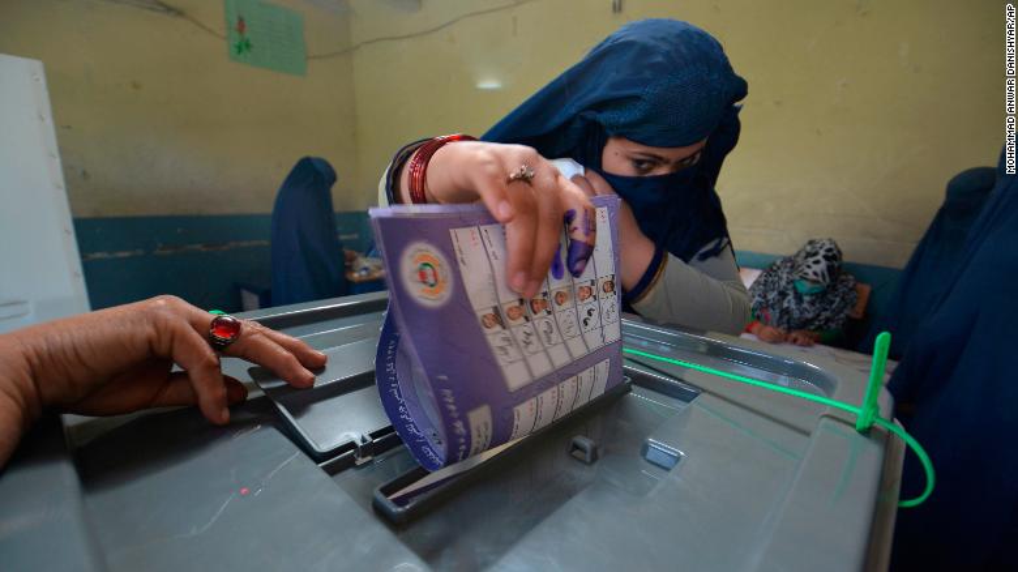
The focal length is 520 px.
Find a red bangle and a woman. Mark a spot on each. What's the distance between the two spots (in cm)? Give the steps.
Red bangle: at (423, 163), depth ≈ 44.6 cm
Woman: at (620, 150), depth ≈ 64.3 cm
Gap in the image plane ≈ 22.0 cm
Depth gap = 64.3 − 44.6 = 19.7 cm
Straight-line distance = √(gap in the image plane² + depth gap²) = √(22.0² + 19.7²) = 29.5 cm
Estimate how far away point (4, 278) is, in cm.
96.3
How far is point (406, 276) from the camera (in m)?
0.286
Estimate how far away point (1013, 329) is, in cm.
64.8
